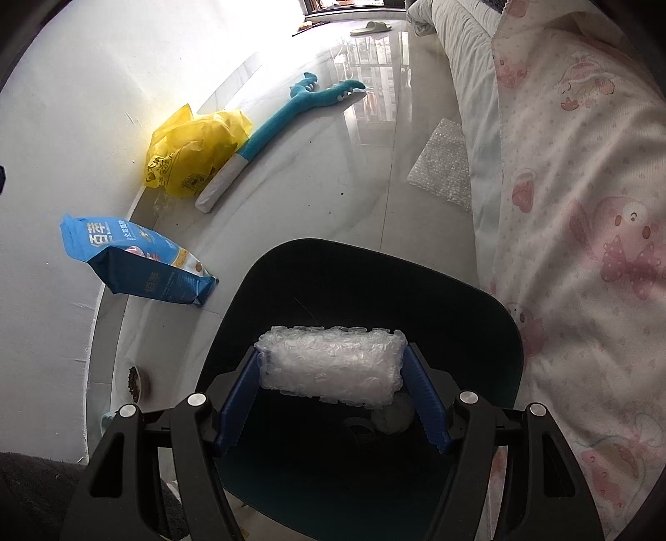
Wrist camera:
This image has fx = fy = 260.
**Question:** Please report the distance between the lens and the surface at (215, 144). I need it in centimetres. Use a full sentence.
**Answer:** Looking through the camera, the surface at (215, 144) is about 56.4 cm away.

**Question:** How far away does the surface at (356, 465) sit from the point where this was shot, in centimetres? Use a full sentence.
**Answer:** The surface at (356, 465) has a depth from the camera of 32.3 cm.

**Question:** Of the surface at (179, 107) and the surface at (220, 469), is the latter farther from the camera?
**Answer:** no

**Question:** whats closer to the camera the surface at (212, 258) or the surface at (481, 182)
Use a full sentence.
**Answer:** In this photo, of the surface at (212, 258) and the surface at (481, 182), the one closer to the camera is the surface at (481, 182).

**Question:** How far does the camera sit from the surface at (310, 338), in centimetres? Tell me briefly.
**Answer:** The surface at (310, 338) sits 11.4 cm from the camera.

